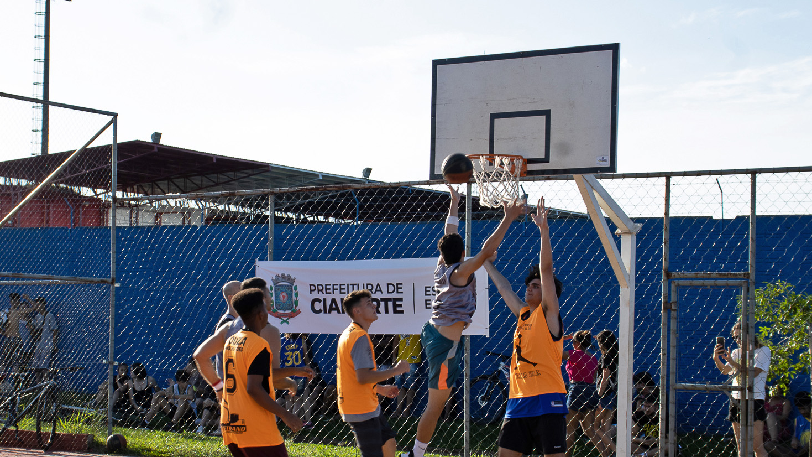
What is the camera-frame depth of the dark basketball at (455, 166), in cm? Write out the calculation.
Opposite edges: (441, 168), (473, 168)
True size parallel to the image plane ~ 28.3 cm
Size in the image = 473 - 441 = 32 px
Focal length ~ 850 px
Depth = focal length * true size / size in the image = 850 * 28.3 / 32 = 751.7 cm
